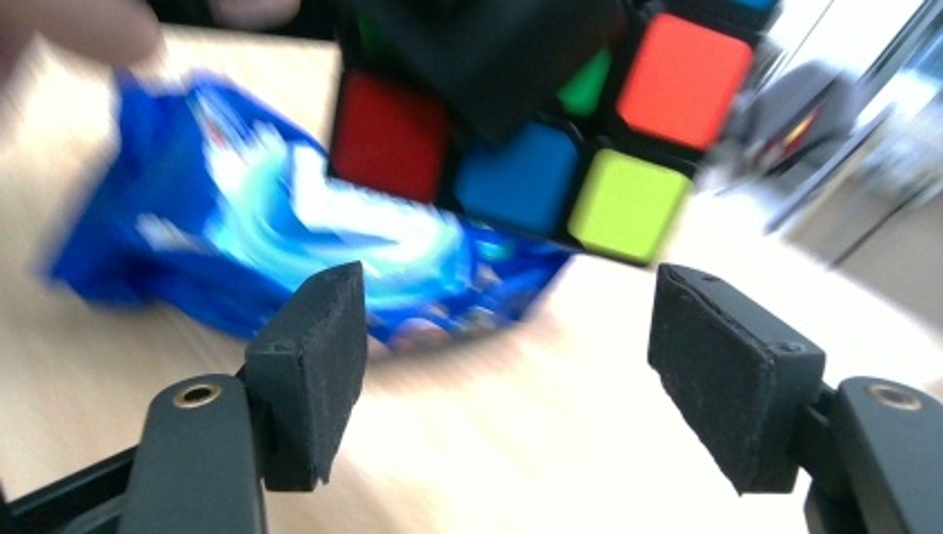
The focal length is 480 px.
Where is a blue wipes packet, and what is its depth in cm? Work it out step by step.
Position in the image: (216, 216)
Endpoints: (106, 171), (512, 322)
Apparent size = √((512 - 106)² + (322 - 171)²) = 433 px
Real size ≈ 16.4 cm
Depth = focal length · real size / apparent size = 480 · 16.4 / 433 = 18.2 cm
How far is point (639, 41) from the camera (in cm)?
9.1
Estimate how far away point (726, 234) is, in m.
0.411
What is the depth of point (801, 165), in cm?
317.1
